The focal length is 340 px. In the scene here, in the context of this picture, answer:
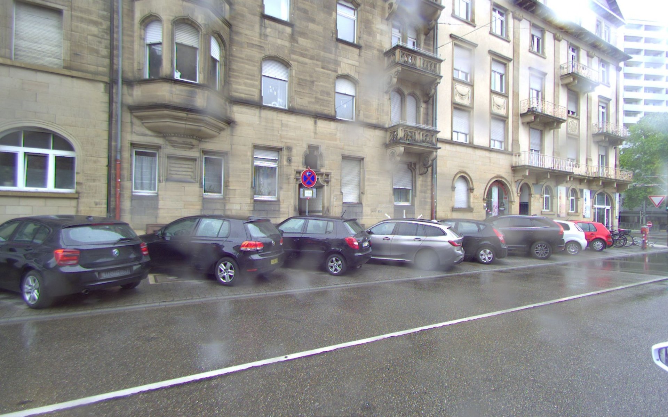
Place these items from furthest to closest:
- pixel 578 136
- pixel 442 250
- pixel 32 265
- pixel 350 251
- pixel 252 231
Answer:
pixel 578 136 → pixel 442 250 → pixel 350 251 → pixel 252 231 → pixel 32 265

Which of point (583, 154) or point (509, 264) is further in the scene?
point (583, 154)

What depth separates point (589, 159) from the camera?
28.6 m

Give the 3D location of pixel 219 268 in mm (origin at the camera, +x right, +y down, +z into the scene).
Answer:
(-2582, 1201, 7516)

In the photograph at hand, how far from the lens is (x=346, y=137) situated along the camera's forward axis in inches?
633

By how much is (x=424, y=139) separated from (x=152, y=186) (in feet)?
41.0

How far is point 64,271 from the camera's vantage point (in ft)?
17.8

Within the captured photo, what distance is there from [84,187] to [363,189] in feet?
36.0

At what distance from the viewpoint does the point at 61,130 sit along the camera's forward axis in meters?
10.6

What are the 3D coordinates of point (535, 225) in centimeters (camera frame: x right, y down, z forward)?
(807, 56, 1385)

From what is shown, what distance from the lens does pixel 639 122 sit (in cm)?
6588

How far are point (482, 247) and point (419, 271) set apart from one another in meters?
3.48

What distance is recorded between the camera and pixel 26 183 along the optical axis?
10.5 metres

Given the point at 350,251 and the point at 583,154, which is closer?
the point at 350,251

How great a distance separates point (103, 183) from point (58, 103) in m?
2.61

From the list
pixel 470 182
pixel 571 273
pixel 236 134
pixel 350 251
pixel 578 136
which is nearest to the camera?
pixel 350 251

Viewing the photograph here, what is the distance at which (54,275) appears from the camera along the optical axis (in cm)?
529

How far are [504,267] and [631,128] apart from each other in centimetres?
7717

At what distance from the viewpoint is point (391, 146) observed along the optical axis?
16.8m

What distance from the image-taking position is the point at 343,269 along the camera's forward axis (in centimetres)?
926

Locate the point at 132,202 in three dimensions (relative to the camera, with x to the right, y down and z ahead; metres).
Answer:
(-6.94, -0.27, 11.67)

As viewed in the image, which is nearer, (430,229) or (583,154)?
(430,229)

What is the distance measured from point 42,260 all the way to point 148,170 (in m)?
7.51
